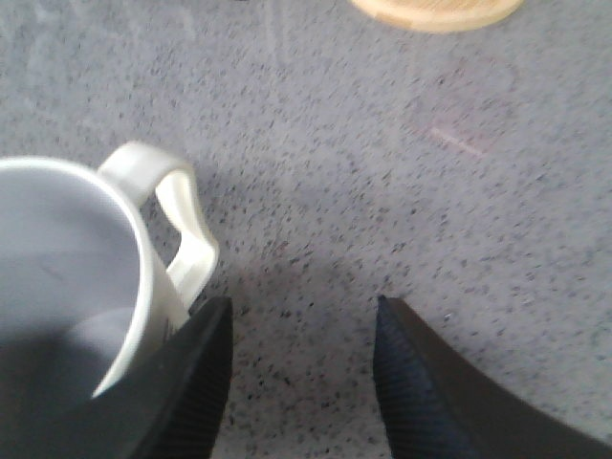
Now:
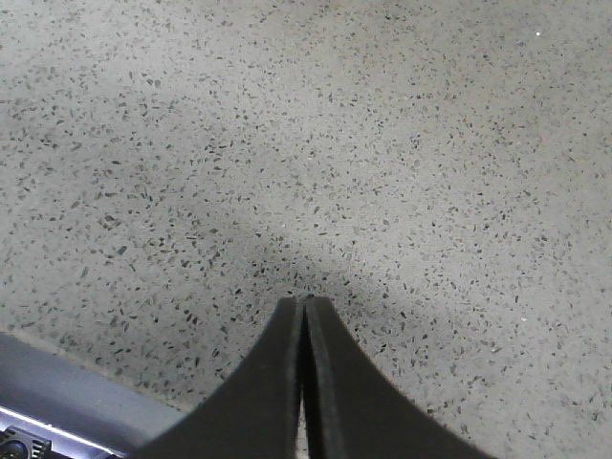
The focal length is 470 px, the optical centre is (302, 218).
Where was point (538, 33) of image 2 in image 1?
out of view
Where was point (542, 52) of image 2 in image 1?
out of view
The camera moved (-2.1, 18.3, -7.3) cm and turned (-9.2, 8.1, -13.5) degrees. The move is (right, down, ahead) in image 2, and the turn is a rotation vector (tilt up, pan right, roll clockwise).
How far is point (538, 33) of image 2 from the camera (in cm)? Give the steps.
Same point in image 1: out of view, so can't triangulate
Depth ≈ 28.9 cm
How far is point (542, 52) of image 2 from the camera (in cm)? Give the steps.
Same point in image 1: out of view, so can't triangulate
Depth ≈ 28.4 cm
